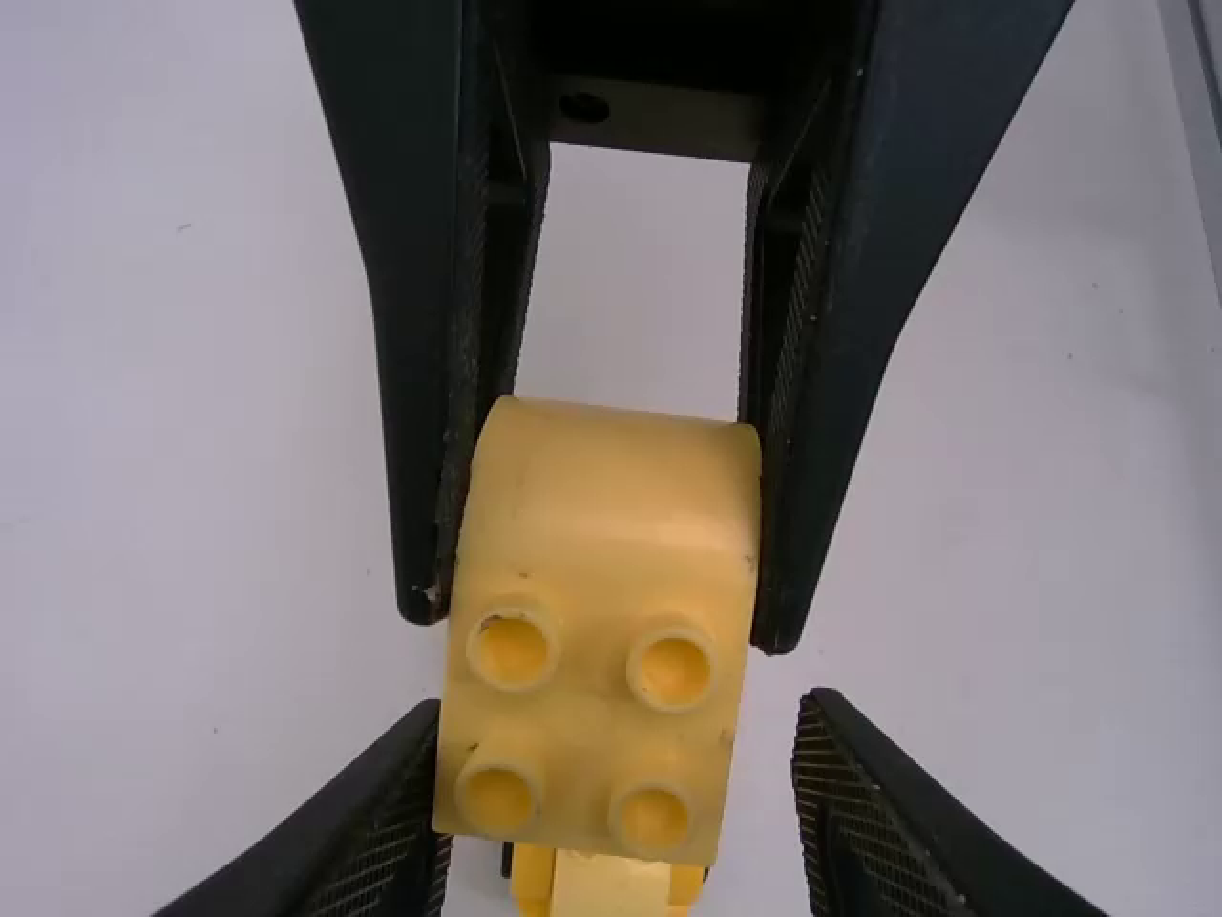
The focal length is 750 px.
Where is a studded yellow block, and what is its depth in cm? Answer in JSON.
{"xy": [608, 575], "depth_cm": 7.6}
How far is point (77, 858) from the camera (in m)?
0.219
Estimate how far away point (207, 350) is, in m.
0.279
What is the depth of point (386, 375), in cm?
7.0
